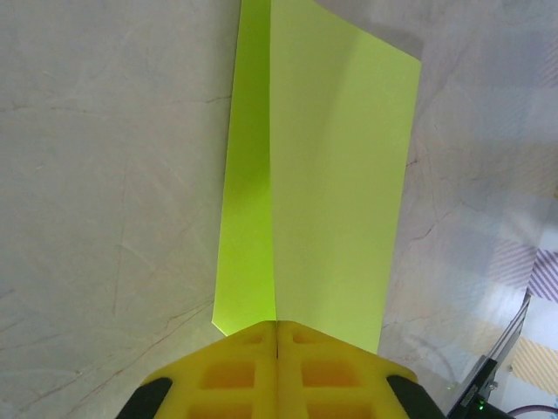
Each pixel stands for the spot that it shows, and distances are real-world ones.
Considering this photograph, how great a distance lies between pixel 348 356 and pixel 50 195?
68 mm

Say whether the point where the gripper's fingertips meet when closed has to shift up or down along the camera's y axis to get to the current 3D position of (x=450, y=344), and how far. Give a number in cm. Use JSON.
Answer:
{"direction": "down", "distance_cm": 8.3}

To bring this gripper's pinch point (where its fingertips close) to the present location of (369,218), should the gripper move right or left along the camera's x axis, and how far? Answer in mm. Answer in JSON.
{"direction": "right", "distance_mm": 39}

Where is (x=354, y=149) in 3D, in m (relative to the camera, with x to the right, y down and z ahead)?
(0.029, -0.022, 0.124)

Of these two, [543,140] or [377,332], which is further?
[543,140]

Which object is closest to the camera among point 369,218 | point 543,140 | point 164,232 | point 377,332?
point 164,232

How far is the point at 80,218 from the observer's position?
0.070 meters

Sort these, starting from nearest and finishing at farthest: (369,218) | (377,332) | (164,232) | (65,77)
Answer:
1. (65,77)
2. (164,232)
3. (369,218)
4. (377,332)

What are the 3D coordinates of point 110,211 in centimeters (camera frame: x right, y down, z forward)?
(-3.5, 0.0, 7.3)

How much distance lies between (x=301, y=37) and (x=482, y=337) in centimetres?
42.7

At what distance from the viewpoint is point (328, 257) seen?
5.13 inches

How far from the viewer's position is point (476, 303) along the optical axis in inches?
13.07

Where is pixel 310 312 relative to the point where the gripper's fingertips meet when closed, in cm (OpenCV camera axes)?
(1.3, 0.4, 3.8)

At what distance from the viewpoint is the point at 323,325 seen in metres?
0.139

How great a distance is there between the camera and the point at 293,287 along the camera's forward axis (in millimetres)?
119

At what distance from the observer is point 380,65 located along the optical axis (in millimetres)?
123

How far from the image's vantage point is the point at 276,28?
89mm

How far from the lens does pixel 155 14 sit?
7.0cm

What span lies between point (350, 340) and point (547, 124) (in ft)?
1.163

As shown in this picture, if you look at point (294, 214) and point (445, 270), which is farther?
point (445, 270)

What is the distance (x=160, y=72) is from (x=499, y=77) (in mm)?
233

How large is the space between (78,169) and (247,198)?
4.3cm

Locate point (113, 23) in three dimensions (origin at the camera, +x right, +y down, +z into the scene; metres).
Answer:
(-0.031, -0.036, 0.065)

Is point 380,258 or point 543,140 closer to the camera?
point 380,258

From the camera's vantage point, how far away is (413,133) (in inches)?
6.22

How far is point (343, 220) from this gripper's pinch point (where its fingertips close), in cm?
5.6

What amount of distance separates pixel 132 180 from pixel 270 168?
39 mm
